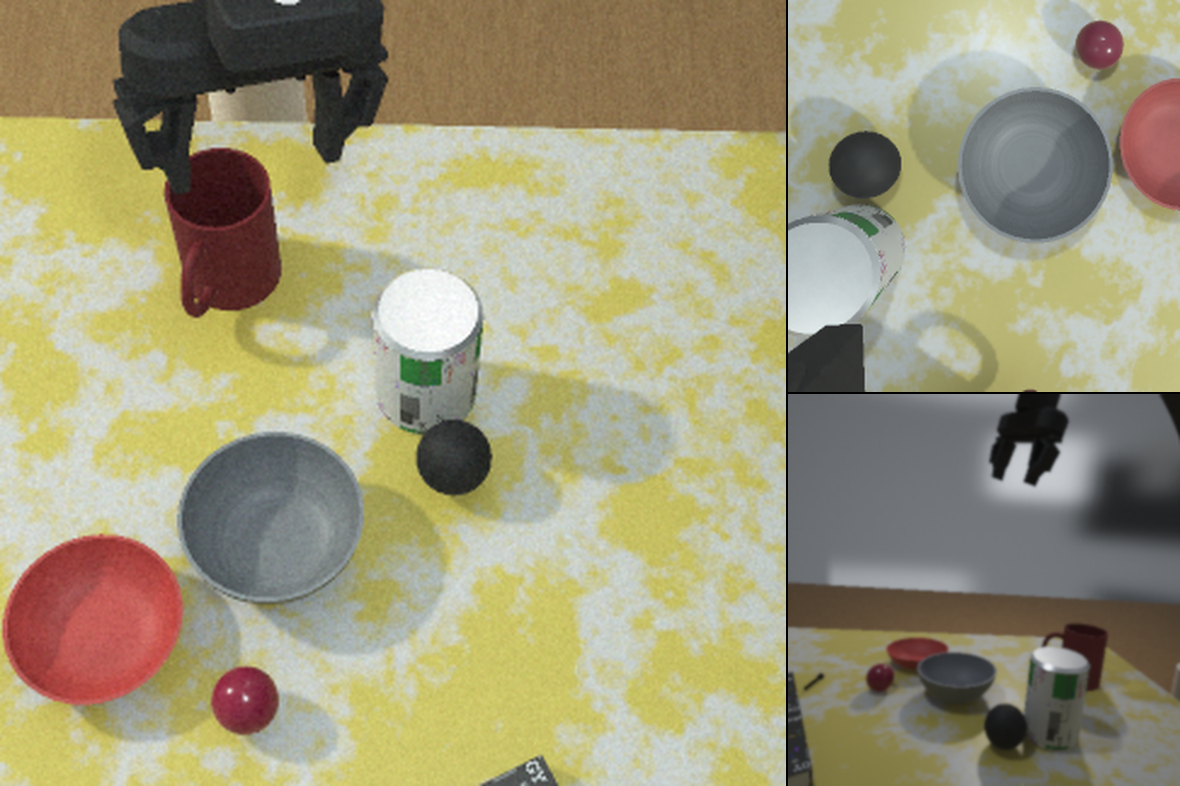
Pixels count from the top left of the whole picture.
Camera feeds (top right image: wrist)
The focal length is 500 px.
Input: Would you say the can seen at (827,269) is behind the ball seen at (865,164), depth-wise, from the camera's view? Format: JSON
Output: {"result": false}
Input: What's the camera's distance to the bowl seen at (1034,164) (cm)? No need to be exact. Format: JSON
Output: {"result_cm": 44}
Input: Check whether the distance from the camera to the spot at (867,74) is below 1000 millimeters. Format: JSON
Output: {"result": true}
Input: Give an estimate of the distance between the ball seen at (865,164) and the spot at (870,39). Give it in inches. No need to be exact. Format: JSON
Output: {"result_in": 5}
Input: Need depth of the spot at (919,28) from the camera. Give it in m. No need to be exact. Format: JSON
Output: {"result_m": 0.44}
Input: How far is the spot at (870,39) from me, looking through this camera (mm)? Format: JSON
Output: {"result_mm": 437}
